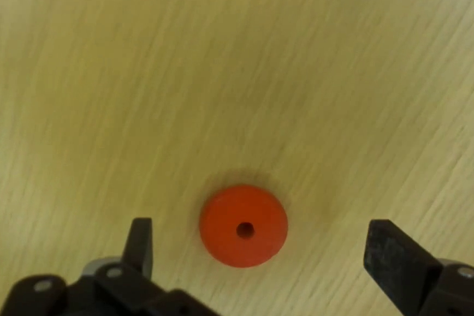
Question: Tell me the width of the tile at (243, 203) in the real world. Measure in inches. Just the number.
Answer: 1.5

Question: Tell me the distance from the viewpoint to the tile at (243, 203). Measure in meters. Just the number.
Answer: 0.166

